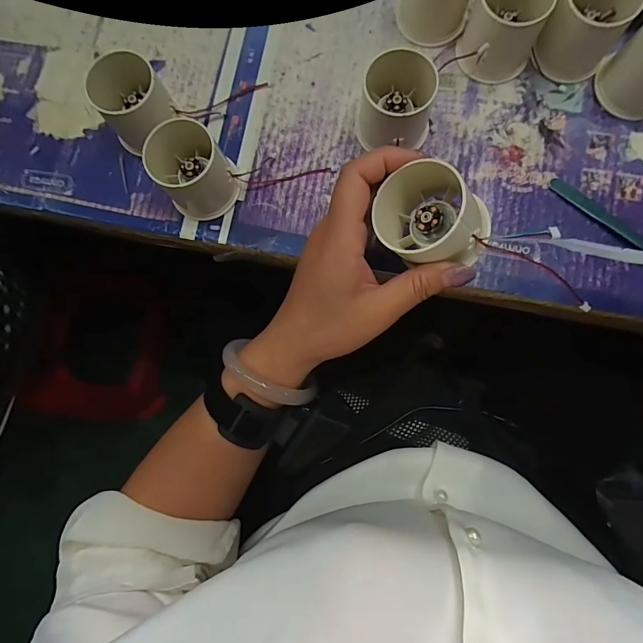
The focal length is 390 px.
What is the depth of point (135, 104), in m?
0.273
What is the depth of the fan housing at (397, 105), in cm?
29.1
